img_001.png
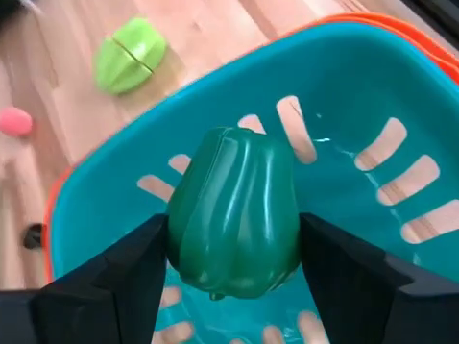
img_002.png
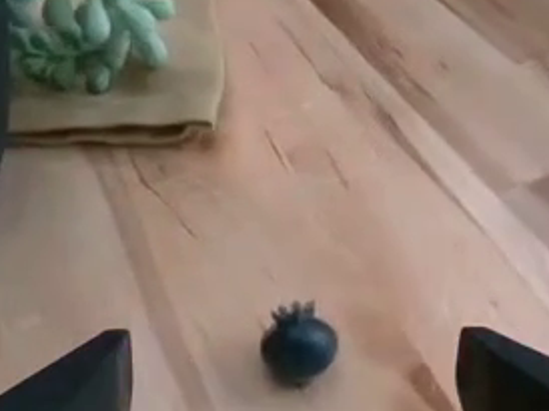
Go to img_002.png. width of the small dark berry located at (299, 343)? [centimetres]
Measured across, the small dark berry located at (299, 343) comes to 1.5 cm.

